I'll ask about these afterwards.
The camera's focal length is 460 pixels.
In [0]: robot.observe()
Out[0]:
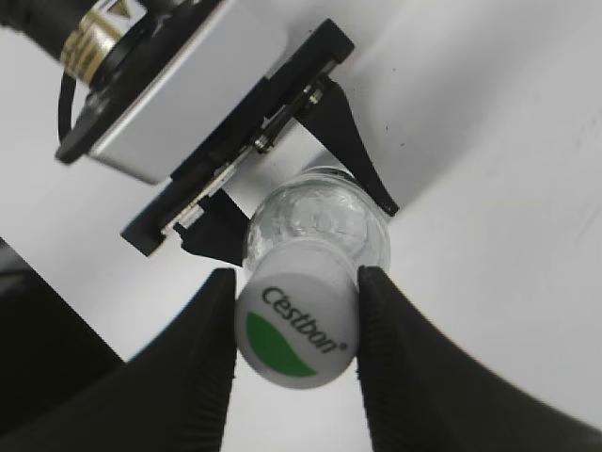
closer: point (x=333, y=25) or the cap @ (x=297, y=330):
The cap @ (x=297, y=330)
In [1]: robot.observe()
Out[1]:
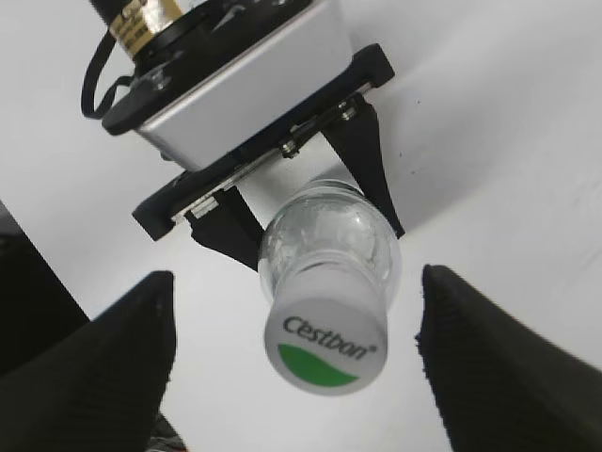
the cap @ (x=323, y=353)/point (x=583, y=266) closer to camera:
The cap @ (x=323, y=353)
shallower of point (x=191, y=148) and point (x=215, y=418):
Point (x=191, y=148)
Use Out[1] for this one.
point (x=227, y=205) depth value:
23 cm
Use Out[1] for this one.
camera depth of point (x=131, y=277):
32 cm
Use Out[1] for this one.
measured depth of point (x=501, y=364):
8 cm
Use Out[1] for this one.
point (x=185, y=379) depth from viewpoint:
33 cm
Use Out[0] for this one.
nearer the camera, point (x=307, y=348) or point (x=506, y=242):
Point (x=307, y=348)
